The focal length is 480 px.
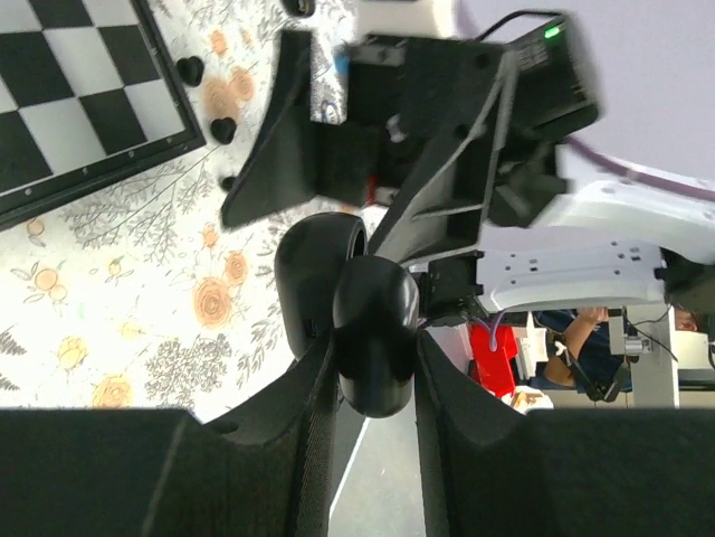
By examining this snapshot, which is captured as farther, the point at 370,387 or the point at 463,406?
the point at 370,387

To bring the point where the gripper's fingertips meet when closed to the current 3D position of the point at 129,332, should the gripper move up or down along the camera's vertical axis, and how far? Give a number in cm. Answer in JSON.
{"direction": "down", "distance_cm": 2.2}

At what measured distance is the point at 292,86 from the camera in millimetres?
272

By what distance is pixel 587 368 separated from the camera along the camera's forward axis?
5.044 feet

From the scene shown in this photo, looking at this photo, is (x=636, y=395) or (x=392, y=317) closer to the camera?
(x=392, y=317)

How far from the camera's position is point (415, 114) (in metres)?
0.25

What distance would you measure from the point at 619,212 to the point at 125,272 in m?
0.38

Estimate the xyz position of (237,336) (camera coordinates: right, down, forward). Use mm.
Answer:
(-100, 57, 411)

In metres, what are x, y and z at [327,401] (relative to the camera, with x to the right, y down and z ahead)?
(-0.006, 0.027, 0.099)

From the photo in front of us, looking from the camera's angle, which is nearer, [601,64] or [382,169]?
[382,169]

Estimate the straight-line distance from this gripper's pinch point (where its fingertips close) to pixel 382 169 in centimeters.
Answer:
16.4

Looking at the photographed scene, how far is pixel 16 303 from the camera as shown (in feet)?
0.87

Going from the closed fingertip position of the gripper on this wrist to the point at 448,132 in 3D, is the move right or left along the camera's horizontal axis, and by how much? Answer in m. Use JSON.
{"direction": "right", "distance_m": 0.036}

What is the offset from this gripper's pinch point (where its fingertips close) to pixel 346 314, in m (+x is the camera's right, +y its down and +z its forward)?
(-0.010, -0.008, -0.023)

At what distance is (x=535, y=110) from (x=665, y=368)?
0.94 m

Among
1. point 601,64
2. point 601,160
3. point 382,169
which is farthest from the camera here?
point 601,64

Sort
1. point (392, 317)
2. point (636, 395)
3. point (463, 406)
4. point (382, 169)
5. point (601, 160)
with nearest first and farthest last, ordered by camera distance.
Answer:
point (463, 406) < point (392, 317) < point (382, 169) < point (601, 160) < point (636, 395)

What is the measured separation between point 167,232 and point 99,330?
86 millimetres

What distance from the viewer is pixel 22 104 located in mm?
258

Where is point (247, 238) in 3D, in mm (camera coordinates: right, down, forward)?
(-97, -26, 435)

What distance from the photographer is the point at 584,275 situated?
50.0 centimetres

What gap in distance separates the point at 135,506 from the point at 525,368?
160.4 cm

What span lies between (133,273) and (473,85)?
0.25 meters

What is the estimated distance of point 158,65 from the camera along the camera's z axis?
0.34m

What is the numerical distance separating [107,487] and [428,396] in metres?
0.07

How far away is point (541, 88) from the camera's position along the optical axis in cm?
28.3

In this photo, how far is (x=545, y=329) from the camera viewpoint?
1.52m
